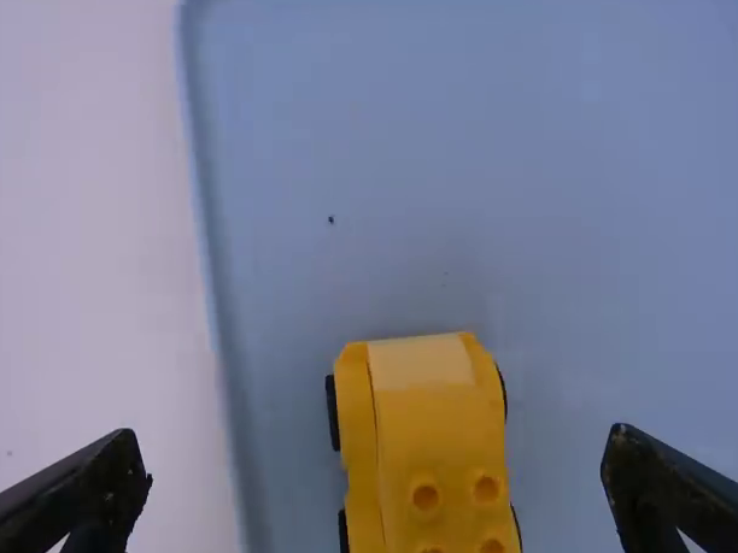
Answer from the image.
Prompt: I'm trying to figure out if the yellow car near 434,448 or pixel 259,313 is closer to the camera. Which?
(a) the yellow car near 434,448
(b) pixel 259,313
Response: (a)

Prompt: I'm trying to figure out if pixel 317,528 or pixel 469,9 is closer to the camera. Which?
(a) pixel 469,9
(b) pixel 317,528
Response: (b)

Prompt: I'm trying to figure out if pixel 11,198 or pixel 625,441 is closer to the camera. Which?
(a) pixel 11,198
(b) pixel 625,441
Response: (b)

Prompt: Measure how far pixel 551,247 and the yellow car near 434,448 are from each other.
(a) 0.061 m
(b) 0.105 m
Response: (b)

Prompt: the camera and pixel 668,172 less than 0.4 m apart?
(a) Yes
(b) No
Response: (a)

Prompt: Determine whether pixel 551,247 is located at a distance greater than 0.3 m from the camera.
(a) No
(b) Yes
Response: (a)

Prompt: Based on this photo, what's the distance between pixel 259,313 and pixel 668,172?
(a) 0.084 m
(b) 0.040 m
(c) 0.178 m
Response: (c)

